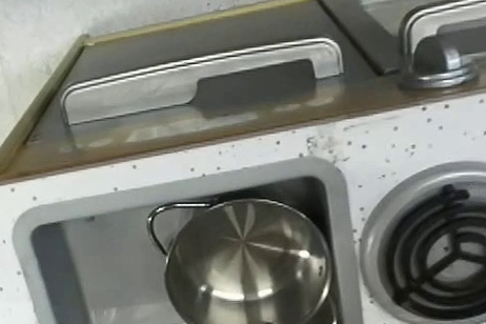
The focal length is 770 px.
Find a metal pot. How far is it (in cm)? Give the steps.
Pixel: (247, 255)
Edge pixels: (164, 277), (332, 264)
Span in pixels = √((332 − 164)² + (277 − 264)²) = 169 px
Real span ≈ 13.6 cm
Depth = focal length × real span / span in pixels = 770 × 13.6 / 169 = 62.0 cm
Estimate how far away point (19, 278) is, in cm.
63.9
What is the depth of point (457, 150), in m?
0.55
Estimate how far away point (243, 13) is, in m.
1.00
